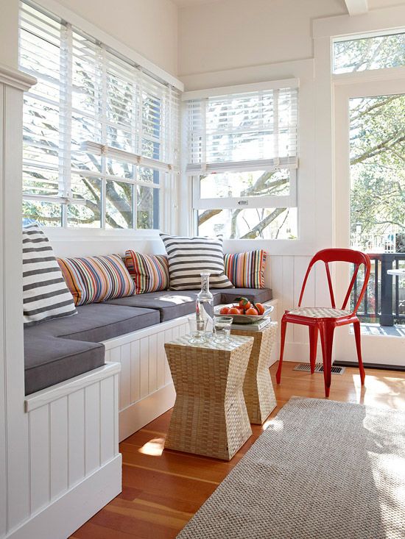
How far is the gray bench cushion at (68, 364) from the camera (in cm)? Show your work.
Edge pixels: (24, 363), (104, 363)
Physical span ≈ 27.1 cm
Apparent span = 104 - 24 = 80 px
Focal length ≈ 500 px
Distance from the camera = focal length × physical span / apparent span = 500 × 27.1 / 80 = 169.4 cm
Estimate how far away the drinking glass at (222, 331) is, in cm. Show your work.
Edge pixels: (223, 316), (221, 343)
Physical span ≈ 13.1 cm
Apparent span = √((223 - 221)² + (343 - 316)²) = 27 px
Distance from the camera = focal length × physical span / apparent span = 500 × 13.1 / 27 = 242.6 cm
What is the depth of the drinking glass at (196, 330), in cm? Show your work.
Edge pixels: (195, 314), (197, 343)
Physical span ≈ 13.6 cm
Apparent span = √((197 - 195)² + (343 - 314)²) = 29 px
Distance from the camera = focal length × physical span / apparent span = 500 × 13.6 / 29 = 234.5 cm
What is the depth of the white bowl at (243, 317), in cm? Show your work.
Edge pixels: (214, 314), (271, 313)
Physical span ≈ 30.5 cm
Apparent span = √((271 - 214)² + (314 - 313)²) = 57 px
Distance from the camera = focal length × physical span / apparent span = 500 × 30.5 / 57 = 267.5 cm
